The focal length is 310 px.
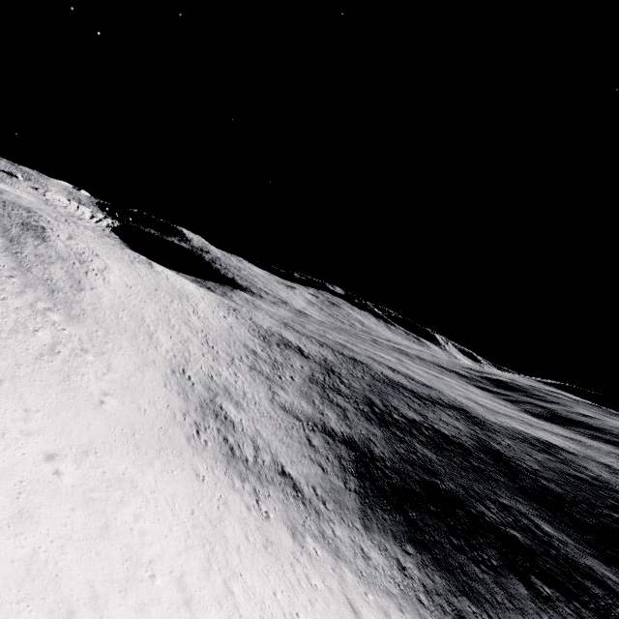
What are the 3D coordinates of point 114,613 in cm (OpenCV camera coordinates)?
(-621, 969, 986)

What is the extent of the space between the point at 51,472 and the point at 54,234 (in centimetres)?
3465

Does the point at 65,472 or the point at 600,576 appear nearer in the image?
the point at 65,472

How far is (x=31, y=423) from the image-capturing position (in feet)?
51.2

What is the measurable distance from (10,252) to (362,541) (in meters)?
41.4

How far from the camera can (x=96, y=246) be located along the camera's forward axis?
43.8 m

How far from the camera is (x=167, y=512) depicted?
56.8 ft

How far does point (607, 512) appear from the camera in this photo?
4516 cm

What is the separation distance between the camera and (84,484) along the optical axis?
14.6 meters

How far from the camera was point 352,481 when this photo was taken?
35812 millimetres

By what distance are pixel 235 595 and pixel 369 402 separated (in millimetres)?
46398

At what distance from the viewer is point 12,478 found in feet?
39.0

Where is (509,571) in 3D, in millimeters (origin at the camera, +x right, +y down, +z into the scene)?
(19400, 25412, 30062)

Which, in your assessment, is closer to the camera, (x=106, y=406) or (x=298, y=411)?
(x=106, y=406)

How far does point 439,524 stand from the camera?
3381cm

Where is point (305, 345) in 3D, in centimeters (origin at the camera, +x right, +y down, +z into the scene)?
(-108, 902, 7694)

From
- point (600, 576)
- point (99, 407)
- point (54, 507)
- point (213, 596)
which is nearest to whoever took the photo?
point (54, 507)

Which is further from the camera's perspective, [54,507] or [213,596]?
[213,596]

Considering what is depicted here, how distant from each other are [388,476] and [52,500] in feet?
119

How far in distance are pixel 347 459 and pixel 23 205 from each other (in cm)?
5321

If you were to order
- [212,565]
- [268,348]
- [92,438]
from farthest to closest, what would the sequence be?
[268,348] → [92,438] → [212,565]

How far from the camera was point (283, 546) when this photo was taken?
22.0 meters

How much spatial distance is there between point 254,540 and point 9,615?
15.7 meters
